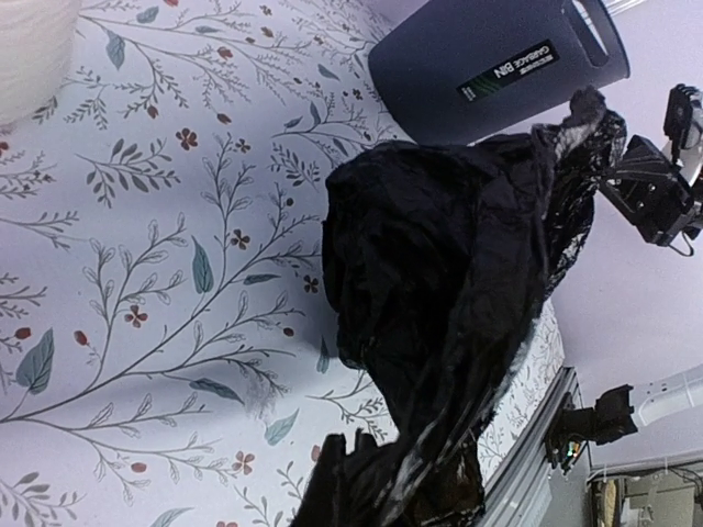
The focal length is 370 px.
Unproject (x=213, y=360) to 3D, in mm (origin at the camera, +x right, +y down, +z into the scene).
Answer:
(-77, 59, 201)

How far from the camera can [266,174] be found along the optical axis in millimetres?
271

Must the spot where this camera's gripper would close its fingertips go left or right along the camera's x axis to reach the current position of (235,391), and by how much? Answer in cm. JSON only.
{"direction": "left", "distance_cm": 6.6}

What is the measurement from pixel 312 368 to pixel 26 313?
18.0 cm

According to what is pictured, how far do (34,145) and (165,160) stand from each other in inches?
3.37

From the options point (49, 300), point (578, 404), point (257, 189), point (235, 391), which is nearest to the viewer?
point (49, 300)

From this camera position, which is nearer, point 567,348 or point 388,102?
point 388,102

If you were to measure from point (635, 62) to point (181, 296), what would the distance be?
0.931 metres

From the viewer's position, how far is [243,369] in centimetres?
21.2

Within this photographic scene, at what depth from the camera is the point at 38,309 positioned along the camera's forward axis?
139mm

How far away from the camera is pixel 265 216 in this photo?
259 mm

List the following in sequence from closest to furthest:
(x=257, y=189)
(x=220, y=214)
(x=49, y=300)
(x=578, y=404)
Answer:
1. (x=49, y=300)
2. (x=220, y=214)
3. (x=257, y=189)
4. (x=578, y=404)

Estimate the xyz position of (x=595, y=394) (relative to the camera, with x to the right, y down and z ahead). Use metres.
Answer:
(0.584, 0.321, 0.711)

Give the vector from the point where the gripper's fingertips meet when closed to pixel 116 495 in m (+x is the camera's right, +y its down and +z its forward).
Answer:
(-0.115, 0.066, 0.042)

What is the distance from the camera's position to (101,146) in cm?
18.4

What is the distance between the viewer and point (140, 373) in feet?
0.551

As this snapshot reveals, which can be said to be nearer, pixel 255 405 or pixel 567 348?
pixel 255 405

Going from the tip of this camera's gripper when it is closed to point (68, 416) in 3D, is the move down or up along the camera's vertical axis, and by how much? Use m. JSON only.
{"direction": "down", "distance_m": 0.024}

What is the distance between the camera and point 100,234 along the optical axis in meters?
0.173

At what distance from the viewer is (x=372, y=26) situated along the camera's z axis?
1.670 feet

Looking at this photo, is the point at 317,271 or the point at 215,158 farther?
the point at 317,271

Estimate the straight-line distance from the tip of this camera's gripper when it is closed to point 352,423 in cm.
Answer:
17.7

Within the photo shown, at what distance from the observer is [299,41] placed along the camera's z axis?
1.174 ft

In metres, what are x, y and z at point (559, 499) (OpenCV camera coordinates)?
(0.384, 0.437, 0.508)

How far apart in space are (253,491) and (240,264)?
14.2 centimetres

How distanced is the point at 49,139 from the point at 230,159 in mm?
126

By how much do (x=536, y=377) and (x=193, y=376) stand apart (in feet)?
1.805
